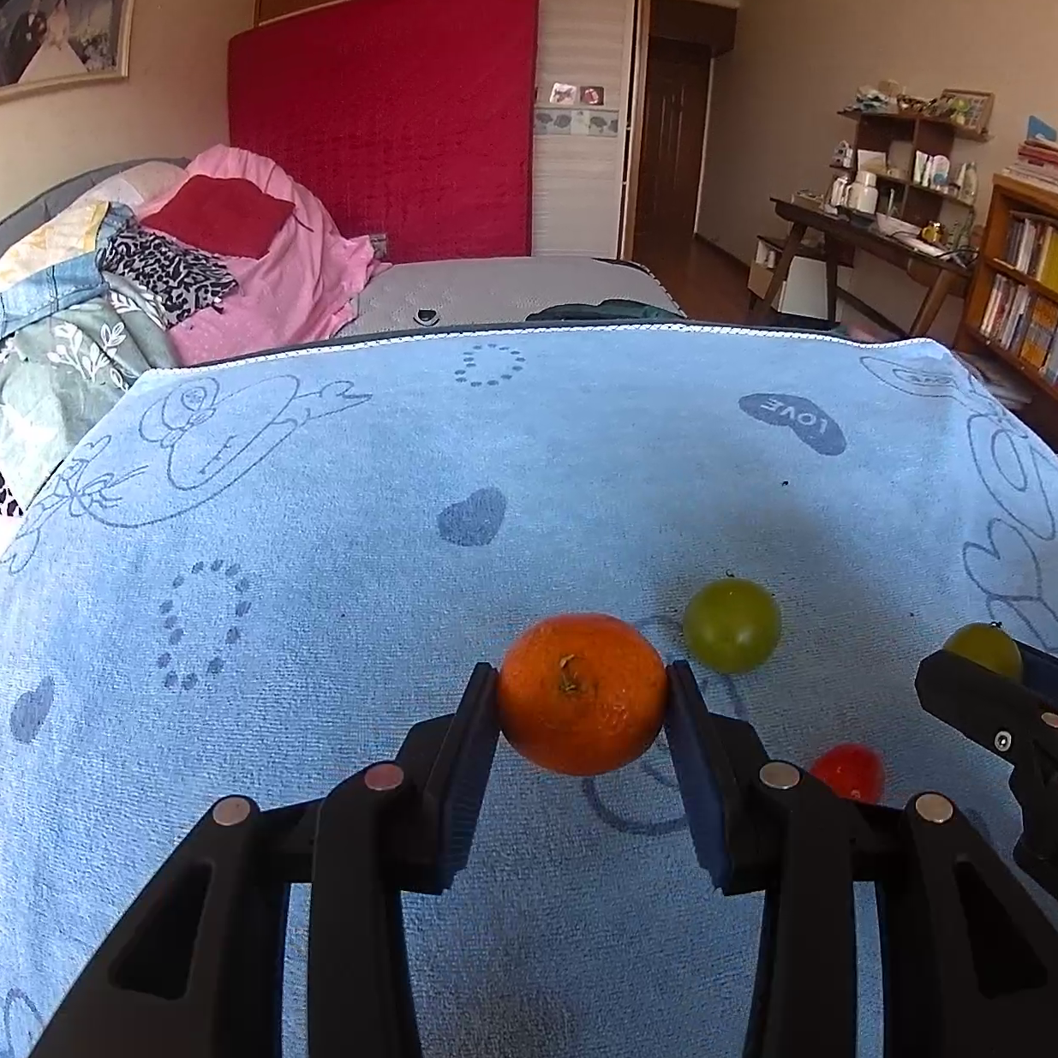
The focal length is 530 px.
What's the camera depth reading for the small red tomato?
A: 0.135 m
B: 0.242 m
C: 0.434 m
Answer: A
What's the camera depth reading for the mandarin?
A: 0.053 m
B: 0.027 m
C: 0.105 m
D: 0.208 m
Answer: C
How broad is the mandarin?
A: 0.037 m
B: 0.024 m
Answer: A
